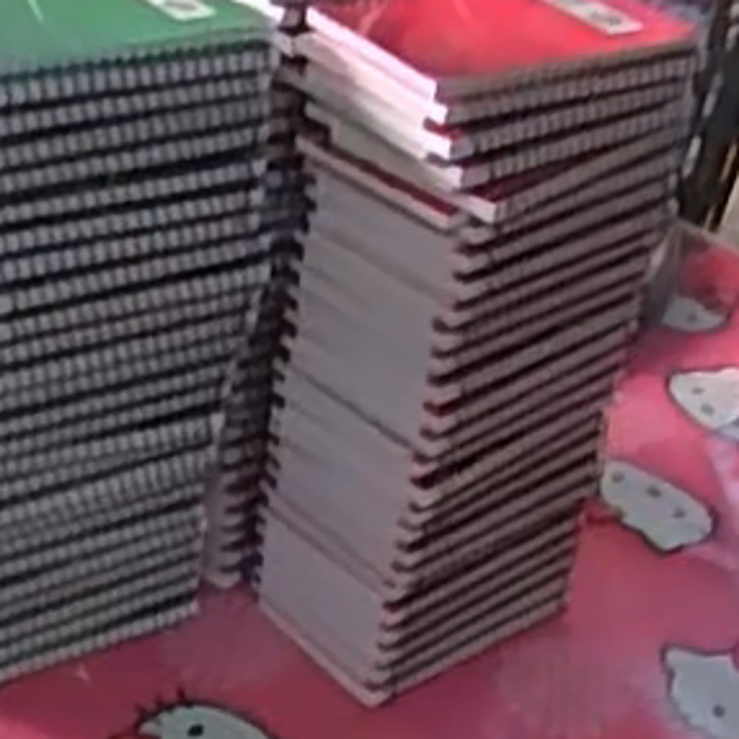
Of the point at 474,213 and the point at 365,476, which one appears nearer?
the point at 474,213

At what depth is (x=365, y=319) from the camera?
0.651 meters

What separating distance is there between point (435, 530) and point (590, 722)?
121 millimetres

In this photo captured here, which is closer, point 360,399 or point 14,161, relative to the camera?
point 14,161

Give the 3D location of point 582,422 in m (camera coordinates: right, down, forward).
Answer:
(0.093, 0.024, 0.727)

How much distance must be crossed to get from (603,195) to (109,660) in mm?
291

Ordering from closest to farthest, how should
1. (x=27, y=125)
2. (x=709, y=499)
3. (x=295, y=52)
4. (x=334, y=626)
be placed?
(x=27, y=125), (x=295, y=52), (x=334, y=626), (x=709, y=499)

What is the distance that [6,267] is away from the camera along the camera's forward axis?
0.580m

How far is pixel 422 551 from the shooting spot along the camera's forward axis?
67.7 centimetres

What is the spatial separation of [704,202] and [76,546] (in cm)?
68.7

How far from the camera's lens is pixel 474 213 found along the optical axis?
1.976ft

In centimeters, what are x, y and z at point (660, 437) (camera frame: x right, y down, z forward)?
(16.5, 4.0, 94.8)

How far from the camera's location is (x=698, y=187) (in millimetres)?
1206

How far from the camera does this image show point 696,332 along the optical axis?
1068 millimetres

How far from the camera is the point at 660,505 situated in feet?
2.878

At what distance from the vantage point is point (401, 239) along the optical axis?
623 millimetres

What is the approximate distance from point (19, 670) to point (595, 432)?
0.903 ft

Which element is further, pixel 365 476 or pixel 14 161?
pixel 365 476

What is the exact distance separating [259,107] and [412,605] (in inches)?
8.69

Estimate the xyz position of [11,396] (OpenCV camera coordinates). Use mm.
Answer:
(-136, 10, 607)

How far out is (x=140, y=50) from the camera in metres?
0.581

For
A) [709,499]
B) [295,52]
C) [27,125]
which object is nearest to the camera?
[27,125]
